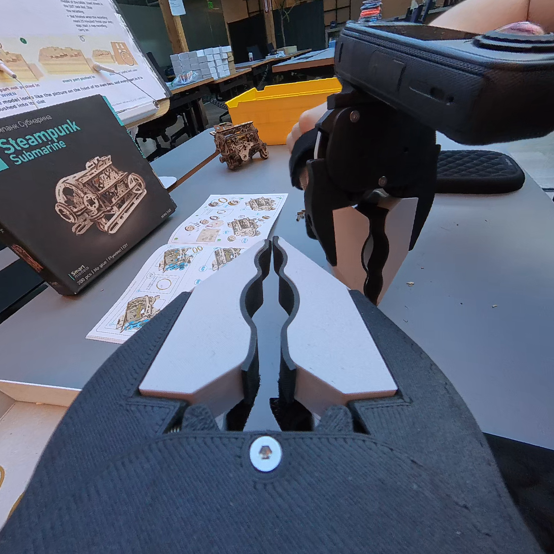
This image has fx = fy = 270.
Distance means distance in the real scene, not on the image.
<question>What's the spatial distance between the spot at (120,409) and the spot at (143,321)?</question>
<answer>22.9 cm.</answer>
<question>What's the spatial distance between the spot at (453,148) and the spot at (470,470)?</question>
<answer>59.3 cm.</answer>
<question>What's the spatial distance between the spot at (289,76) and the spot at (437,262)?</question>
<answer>201.1 cm.</answer>
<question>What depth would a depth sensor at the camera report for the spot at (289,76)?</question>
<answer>177.0 cm.</answer>
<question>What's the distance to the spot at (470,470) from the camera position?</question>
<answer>5.3 cm.</answer>
